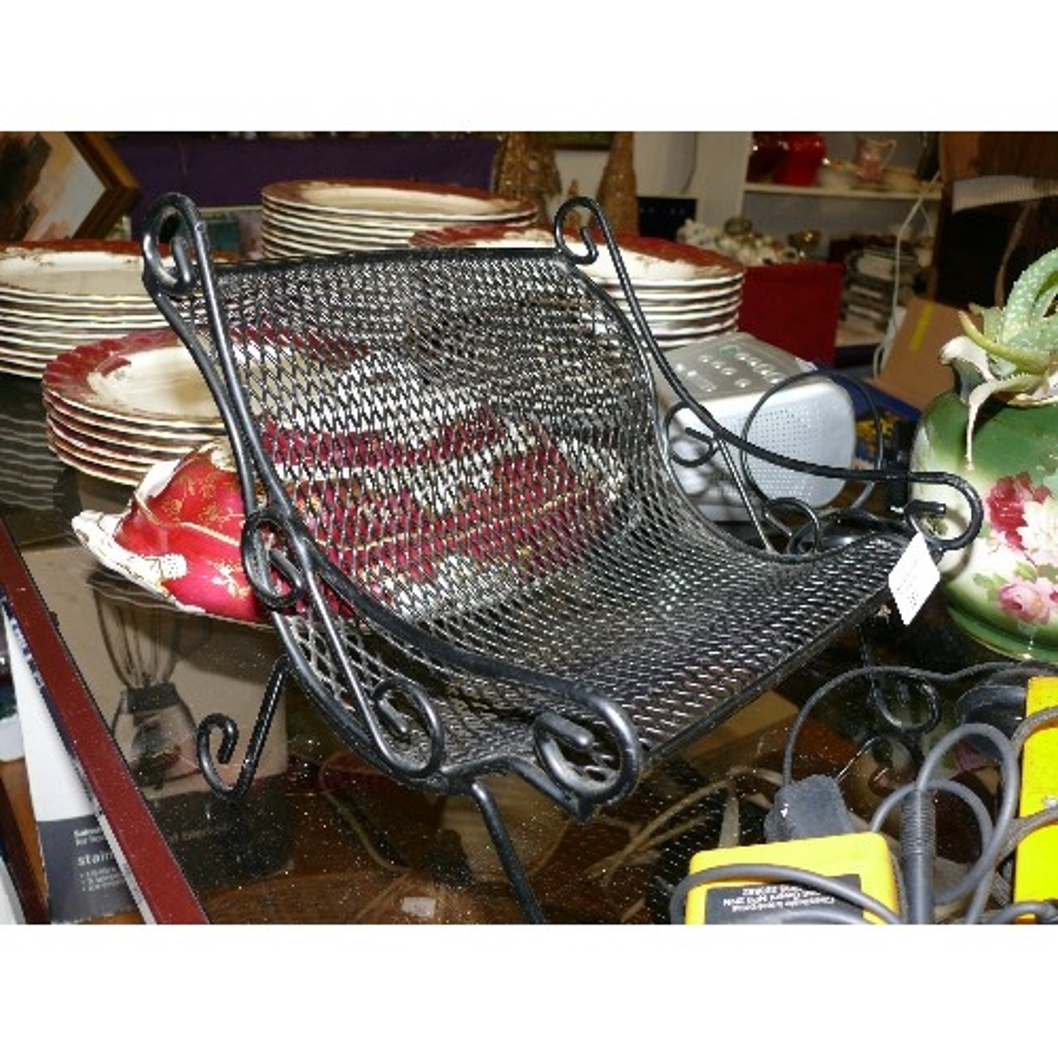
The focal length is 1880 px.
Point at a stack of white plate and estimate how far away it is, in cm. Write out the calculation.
Position in the image: (652, 274)
Endpoints: (420, 235), (737, 303)
Span in pixels = √((737 − 420)² + (303 − 235)²) = 324 px
Actual span ≈ 24.1 cm
Distance from the camera = focal length × actual span ÷ span in pixels = 1880 × 24.1 ÷ 324 = 139.8 cm
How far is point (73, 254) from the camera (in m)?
1.519
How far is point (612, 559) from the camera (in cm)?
112.8
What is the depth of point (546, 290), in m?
1.178
